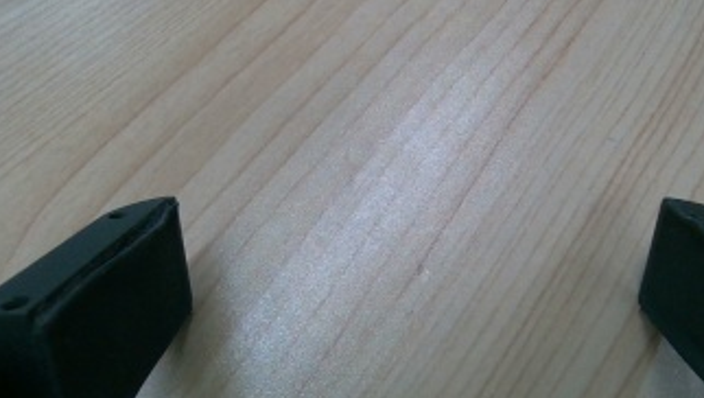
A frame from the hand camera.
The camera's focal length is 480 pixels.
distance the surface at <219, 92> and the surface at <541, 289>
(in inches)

roughly 3.5 inches

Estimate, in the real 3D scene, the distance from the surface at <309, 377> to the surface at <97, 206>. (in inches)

roughly 2.4 inches

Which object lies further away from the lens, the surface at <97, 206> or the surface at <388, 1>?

the surface at <388, 1>

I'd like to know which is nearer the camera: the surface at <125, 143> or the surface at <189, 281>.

the surface at <189, 281>

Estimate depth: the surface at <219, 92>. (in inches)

roughly 4.8 inches

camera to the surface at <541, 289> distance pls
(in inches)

roughly 3.9 inches

